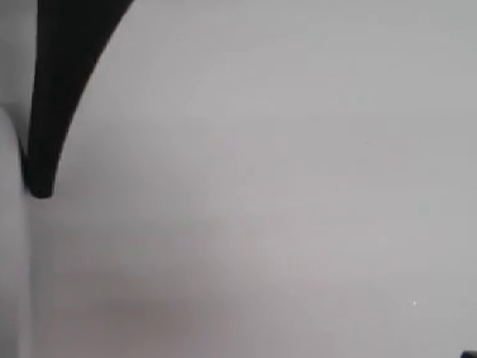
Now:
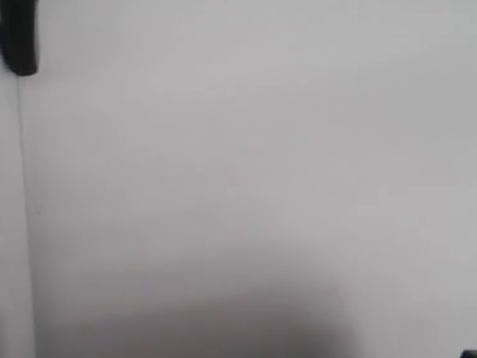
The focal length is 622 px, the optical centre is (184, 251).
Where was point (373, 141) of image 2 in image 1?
[325, 279]
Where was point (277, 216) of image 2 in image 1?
[243, 338]
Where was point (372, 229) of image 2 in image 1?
[320, 356]
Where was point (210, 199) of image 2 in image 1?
[188, 317]
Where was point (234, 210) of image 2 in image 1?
[207, 329]
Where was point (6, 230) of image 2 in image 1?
[19, 344]
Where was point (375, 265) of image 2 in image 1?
out of view
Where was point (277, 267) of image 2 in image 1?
out of view
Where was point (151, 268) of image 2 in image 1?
out of view
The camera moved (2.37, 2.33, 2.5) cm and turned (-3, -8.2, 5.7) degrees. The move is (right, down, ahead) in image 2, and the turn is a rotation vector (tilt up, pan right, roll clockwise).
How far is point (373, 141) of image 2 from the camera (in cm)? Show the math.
Match in image 1: (325, 279)
Lens distortion: small
Corrected for the turn = (325, 279) rotated by (3, 8.2, -5.7) degrees = (423, 228)
Disparity in y = 228 - 141 = 87 px
Pixels from centre = 228 - 251 = -23 px
Depth = (focal length × move down - pixels from centre × move ahead) / disparity = (622 × 2.33 - (-23) × 2.5) / 87 = (1449.26 - (-57.5)) / 87 = 1506.76 / 87 = 17.3 cm
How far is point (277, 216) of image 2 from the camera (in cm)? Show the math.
Match in image 1: (243, 338)
Lens distortion: small
Corrected for the turn = (243, 338) rotated by (3, 8.2, -5.7) degrees = (341, 296)
Disparity in y = 296 - 216 = 80 px
Pixels from centre = 296 - 251 = 45 px
Depth = (focal length × move down - pixels from centre × move ahead) / disparity = (622 × 2.33 - 45 × 2.5) / 80 = (1449.26 - 112.5) / 80 = 1336.76 / 80 = 16.7 cm
